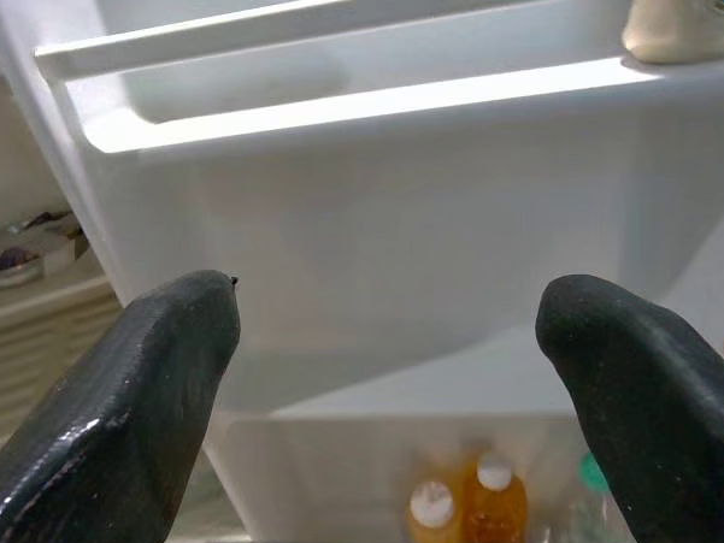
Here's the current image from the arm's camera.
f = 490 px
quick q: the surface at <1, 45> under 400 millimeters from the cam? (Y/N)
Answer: Y
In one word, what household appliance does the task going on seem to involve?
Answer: Refrigerator
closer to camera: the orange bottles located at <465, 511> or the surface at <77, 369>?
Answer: The surface at <77, 369>.
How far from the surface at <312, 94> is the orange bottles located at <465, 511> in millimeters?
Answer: Looks like 419 millimeters.
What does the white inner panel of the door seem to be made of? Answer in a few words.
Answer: Smooth white plastic
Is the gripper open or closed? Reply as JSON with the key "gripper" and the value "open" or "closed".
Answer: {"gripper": "open"}
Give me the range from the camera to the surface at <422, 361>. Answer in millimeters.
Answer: Roughly 386 millimeters from the viewpoint.
